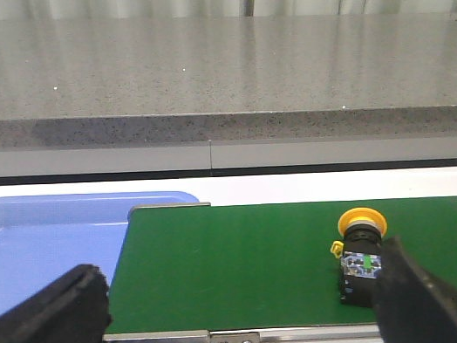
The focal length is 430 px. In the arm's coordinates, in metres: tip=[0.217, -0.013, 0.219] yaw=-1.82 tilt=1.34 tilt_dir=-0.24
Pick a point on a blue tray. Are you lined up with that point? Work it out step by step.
Blue tray: pixel (23, 253)
Spot straight below the gripper: below the image
Error right in the image ~ -0.221 m
Error up in the image ~ 0.259 m
Image right, in the arm's axes = (cos(yaw), sin(yaw)) = (cos(-1.82), sin(-1.82)) = (-0.247, -0.969)
Image up, in the arm's axes = (-sin(yaw), cos(yaw)) = (0.969, -0.247)
Move = error right * image right + error up * image up = -0.221 * (-0.247, -0.969) + 0.259 * (0.969, -0.247) = (0.306, 0.150) m
Goal = tip + move = (0.217, -0.013) + (0.306, 0.150) = (0.523, 0.137) m
Length of the move = sqrt(0.306**2 + 0.150**2) = 0.341 m
Lined up (within 0.02 m)? 0.341 >= 0.02, so no
